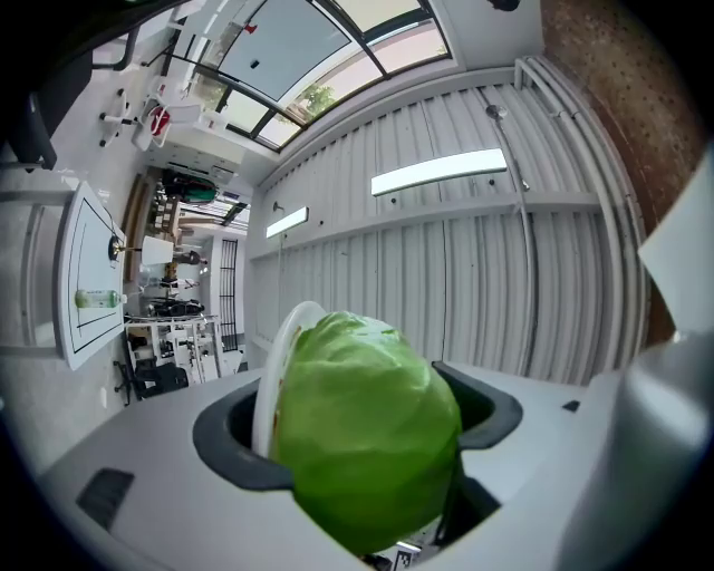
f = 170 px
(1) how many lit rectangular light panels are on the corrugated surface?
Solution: two
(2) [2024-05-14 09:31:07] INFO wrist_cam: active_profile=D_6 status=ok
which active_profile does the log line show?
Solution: D_6
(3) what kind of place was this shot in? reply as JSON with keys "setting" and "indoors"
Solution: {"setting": "workshop or lab-style room", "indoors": true}
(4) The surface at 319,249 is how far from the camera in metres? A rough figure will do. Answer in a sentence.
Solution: The scene depth at the surface at 319,249 is 2.5 metres.
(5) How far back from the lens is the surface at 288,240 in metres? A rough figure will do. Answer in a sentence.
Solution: The distance between the lens and the surface at 288,240 is 2.8 metres.
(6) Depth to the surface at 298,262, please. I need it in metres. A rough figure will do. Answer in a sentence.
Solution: The z-distance from the camera to the surface at 298,262 is 2.8 metres.
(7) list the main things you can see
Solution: cabbage, white plate, gripper, white table, bottle, ceiling lights, windows
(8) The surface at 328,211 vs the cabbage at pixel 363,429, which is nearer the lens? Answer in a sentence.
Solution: Comparing the surface at 328,211 with the cabbage at pixel 363,429, the nearer to the camera is the cabbage at pixel 363,429.
